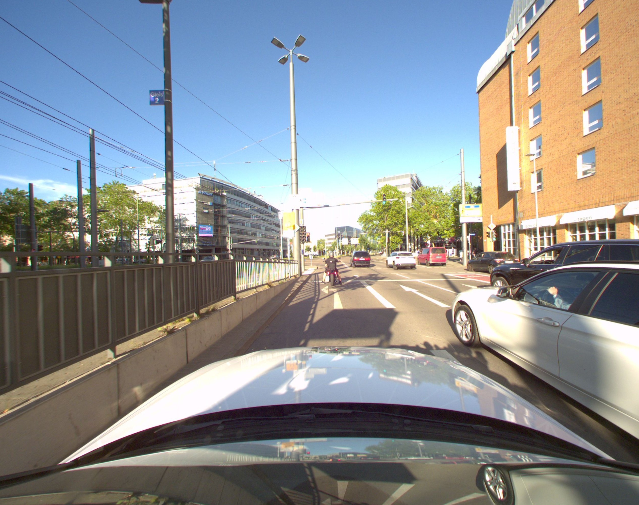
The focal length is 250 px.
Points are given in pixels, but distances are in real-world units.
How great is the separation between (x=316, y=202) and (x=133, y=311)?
61.7ft

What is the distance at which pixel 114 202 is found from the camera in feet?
184

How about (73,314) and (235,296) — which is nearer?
(73,314)

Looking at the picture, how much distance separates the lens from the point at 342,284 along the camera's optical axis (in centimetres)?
1133

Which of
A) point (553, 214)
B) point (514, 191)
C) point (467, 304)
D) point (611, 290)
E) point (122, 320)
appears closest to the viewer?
point (611, 290)

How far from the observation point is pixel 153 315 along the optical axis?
9.48 ft

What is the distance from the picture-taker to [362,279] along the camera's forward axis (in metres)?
13.6

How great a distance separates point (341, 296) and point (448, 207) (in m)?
67.7

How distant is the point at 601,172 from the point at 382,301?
1901cm

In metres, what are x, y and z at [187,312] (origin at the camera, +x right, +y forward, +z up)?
(-1.82, 3.47, -0.82)

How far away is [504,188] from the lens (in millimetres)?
24036

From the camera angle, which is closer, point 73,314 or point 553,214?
point 73,314

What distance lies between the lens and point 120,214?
188ft

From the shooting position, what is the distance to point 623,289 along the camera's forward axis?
1950 millimetres

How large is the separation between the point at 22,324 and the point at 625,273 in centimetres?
444

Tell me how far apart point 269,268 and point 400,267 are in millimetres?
17563

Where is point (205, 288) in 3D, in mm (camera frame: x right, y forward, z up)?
(-1835, 4043, -569)

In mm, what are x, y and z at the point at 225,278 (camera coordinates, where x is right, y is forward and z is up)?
(-1800, 4788, -488)

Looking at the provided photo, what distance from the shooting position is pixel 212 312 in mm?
4019

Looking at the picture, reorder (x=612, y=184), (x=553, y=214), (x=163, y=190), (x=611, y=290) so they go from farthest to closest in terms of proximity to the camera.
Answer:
(x=553, y=214) > (x=612, y=184) > (x=163, y=190) > (x=611, y=290)

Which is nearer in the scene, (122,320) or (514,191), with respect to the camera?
(122,320)

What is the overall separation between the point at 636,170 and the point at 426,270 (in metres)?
12.6

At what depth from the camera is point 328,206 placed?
20.9m
